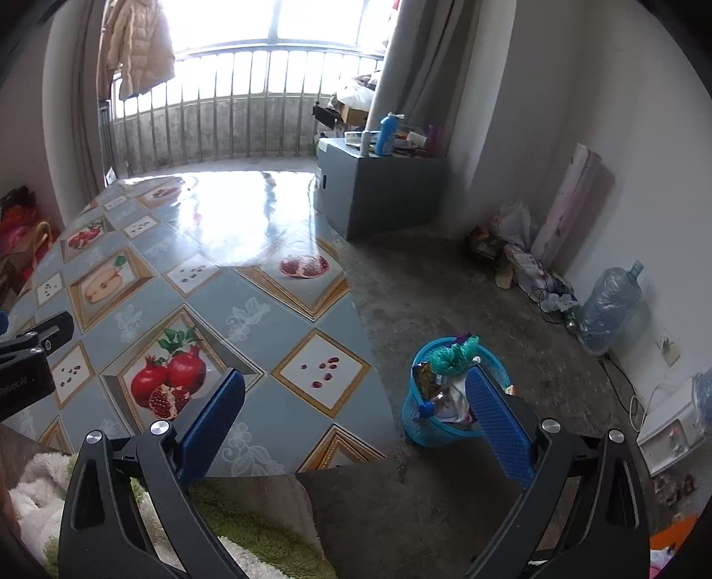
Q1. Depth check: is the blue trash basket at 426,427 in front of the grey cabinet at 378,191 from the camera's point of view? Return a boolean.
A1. True

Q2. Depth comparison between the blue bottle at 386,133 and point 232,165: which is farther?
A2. Point 232,165

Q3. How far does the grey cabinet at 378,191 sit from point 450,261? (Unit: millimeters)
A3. 479 mm

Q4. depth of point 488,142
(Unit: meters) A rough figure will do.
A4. 1.07 m

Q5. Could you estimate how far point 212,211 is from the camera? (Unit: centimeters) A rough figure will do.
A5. 42 cm

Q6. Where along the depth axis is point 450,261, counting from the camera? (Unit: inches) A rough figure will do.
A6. 50 in

